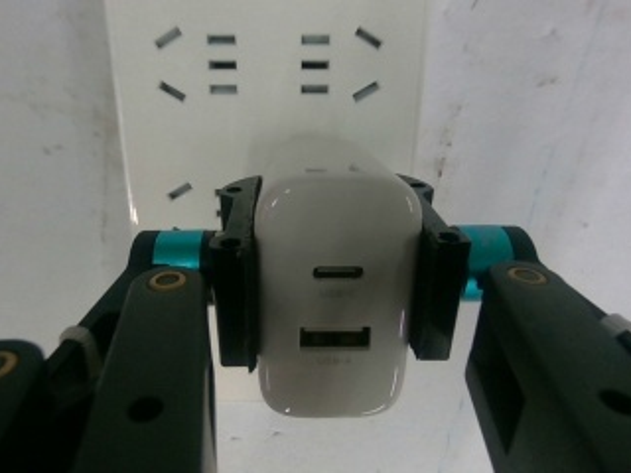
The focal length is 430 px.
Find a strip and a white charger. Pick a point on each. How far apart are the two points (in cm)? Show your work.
Strip: at (265, 67), depth ≈ 11.7 cm
White charger: at (338, 296), depth ≈ 9.0 cm
Difference across the image ≈ 6.1 cm
Depth difference = 11.7 - 9.0 = 2.7 cm
Total distance = √(difference across the image² + depth difference²) = √(6.1² + 2.7²) = 6.7 cm
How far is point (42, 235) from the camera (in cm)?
16.3
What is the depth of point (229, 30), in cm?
11.4
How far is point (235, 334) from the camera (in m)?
0.089
